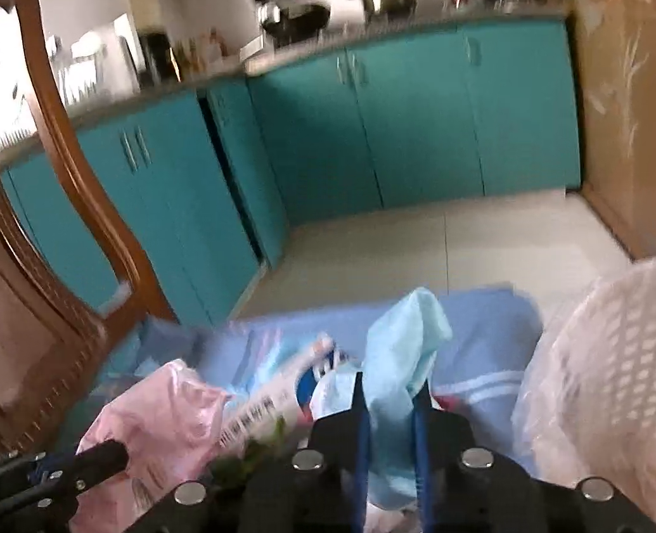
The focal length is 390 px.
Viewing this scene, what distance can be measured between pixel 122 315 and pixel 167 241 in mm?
654

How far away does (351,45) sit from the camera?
1.298 m

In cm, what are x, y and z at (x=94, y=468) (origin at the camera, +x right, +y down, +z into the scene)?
(-12.7, 10.0, 15.7)

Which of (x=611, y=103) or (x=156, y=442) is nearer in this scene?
(x=156, y=442)

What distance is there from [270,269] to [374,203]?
0.506 metres

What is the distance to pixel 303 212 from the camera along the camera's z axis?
169.8 cm

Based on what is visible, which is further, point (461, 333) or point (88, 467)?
point (461, 333)

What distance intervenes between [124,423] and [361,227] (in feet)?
4.907

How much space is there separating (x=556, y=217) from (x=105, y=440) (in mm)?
1508

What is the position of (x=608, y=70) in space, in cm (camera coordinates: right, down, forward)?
(82.4, -63.0, 85.5)

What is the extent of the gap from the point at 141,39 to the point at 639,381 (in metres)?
1.648

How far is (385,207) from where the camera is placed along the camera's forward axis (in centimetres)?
160.9

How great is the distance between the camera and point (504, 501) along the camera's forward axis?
0.057m

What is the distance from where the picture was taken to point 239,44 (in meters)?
1.812

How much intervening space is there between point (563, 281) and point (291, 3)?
1489 millimetres

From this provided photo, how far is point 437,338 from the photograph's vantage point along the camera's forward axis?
0.363 ft

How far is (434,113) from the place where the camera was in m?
1.359

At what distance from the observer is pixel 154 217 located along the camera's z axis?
3.156 ft

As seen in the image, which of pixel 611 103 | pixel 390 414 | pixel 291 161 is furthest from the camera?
pixel 291 161

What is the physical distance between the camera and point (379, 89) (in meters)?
1.362

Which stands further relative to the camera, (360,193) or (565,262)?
(360,193)

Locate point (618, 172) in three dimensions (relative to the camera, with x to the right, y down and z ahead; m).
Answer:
(0.912, -0.323, 0.969)

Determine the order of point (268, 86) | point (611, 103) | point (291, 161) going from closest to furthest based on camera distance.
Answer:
point (611, 103) → point (268, 86) → point (291, 161)
